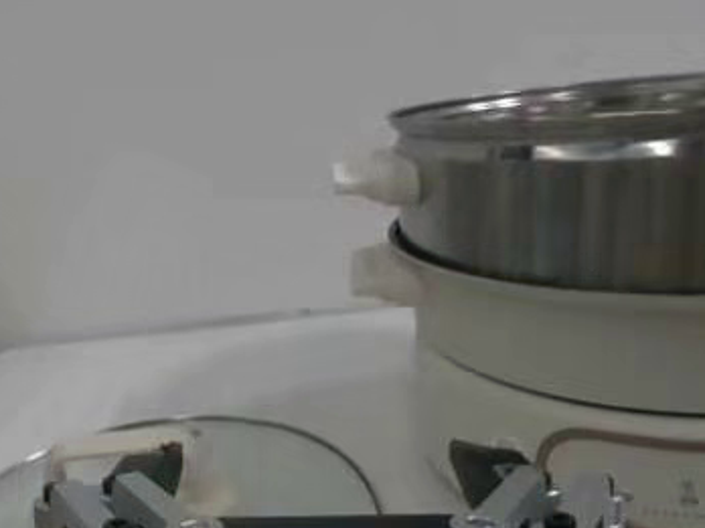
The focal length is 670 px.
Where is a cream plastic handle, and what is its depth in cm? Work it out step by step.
Position in the image: (373, 177)
Opposite edges: (333, 177), (418, 177)
Size in the image = 418 − 333 = 85 px
Physical size ≈ 4.8 cm
Distance = focal length × physical size ÷ size in the image = 670 × 4.8 ÷ 85 = 37.8 cm
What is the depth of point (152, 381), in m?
0.610
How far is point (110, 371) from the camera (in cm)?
64.2
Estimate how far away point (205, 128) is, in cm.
66.8
